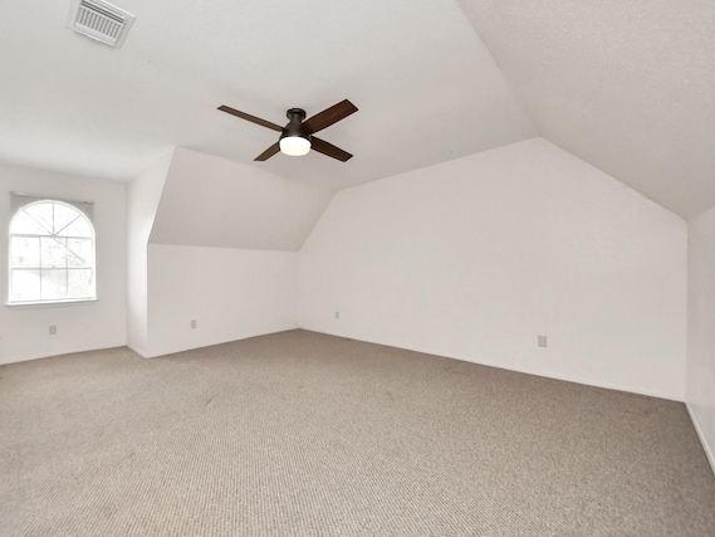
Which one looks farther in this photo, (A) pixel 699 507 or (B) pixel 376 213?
(B) pixel 376 213

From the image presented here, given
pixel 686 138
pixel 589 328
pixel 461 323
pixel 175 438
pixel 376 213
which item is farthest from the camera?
pixel 376 213

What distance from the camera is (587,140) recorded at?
99.8 inches

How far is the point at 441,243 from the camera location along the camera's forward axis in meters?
4.11

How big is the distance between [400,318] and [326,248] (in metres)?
1.79

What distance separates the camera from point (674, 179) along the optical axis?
2124mm

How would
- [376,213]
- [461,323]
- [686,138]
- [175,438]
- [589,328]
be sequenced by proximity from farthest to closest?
[376,213], [461,323], [589,328], [175,438], [686,138]

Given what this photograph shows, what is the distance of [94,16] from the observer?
1.55 meters

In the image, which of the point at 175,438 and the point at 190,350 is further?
the point at 190,350

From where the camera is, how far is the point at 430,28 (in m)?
1.77

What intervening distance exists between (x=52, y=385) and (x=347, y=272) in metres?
3.69

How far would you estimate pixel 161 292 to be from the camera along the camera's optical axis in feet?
12.9

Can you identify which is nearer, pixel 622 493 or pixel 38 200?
pixel 622 493

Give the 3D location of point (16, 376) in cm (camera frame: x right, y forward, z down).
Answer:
(-352, 308, 111)

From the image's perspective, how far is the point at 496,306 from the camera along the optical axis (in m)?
3.71

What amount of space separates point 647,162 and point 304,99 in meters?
2.37

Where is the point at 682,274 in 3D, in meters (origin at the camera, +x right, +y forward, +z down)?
(2.75, 2.86, 0.05)

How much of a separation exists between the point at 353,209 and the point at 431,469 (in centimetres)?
382

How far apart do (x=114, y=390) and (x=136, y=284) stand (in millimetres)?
1733

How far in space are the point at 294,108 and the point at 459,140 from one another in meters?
1.81

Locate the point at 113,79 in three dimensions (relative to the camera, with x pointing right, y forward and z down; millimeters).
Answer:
(-1660, 2062, -1279)

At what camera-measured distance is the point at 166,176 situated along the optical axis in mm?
3375

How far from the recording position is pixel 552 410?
2.61m
